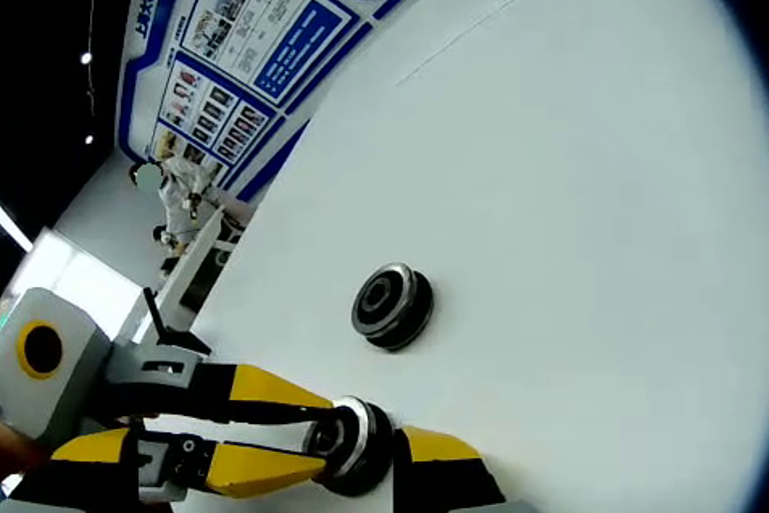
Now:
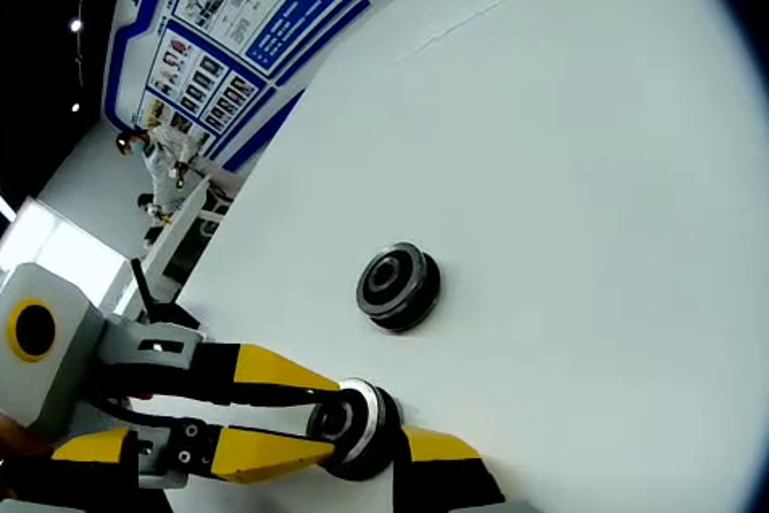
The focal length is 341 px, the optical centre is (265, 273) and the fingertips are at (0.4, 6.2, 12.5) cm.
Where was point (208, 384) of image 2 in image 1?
[206, 402]
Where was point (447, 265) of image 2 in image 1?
[438, 281]
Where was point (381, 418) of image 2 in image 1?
[372, 433]
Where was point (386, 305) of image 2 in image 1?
[378, 324]
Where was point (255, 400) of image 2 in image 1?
[252, 419]
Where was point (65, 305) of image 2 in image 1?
[72, 327]
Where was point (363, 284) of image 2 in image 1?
[357, 305]
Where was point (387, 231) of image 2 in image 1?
[381, 253]
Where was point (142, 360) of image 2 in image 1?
[145, 380]
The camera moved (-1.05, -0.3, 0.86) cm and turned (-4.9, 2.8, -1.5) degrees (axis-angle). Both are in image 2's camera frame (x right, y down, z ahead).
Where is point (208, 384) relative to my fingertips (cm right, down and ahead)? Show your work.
In image 1: (206, 402)
Lens distortion: too large to triangulate
Depth: about 14.8 cm
Right of the camera: about -2.6 cm
Down from the camera: about 5.1 cm
Offset = (right, down, depth) - fingertips = (-2.6, 5.1, 14.8) - (0.4, 6.2, 12.5) = (-3.0, -1.1, 2.3) cm
Between the fingers? no
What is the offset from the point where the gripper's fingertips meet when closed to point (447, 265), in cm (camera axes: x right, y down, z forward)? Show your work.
In image 1: (438, 281)
Lens distortion: too large to triangulate
Depth: about 15.3 cm
Right of the camera: about 9.0 cm
Down from the camera: about -0.4 cm
Offset = (right, down, depth) - fingertips = (9.0, -0.4, 15.3) - (0.4, 6.2, 12.5) = (8.6, -6.6, 2.8) cm
Between the fingers? no
